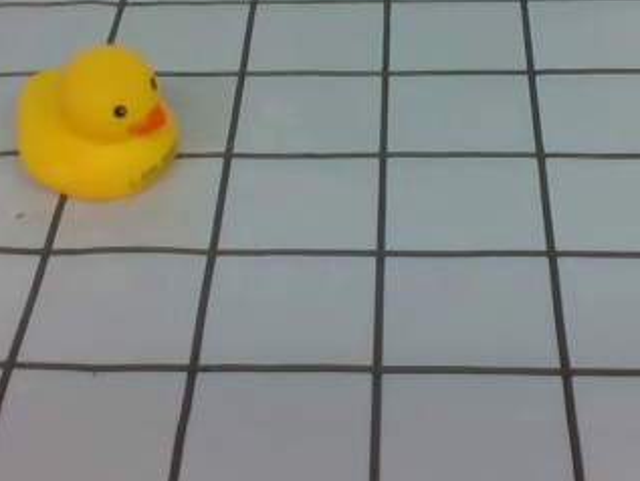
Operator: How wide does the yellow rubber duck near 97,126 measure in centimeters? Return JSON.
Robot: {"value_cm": 3.9}
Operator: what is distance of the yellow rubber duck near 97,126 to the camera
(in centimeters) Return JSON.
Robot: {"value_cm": 29.5}
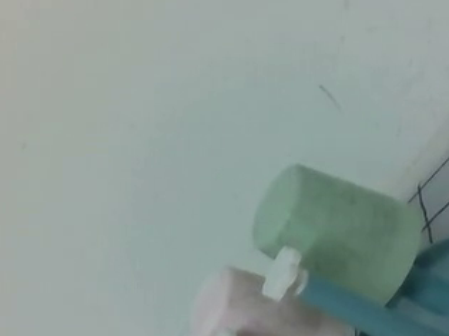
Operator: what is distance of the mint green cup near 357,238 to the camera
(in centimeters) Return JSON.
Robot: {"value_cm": 41.3}
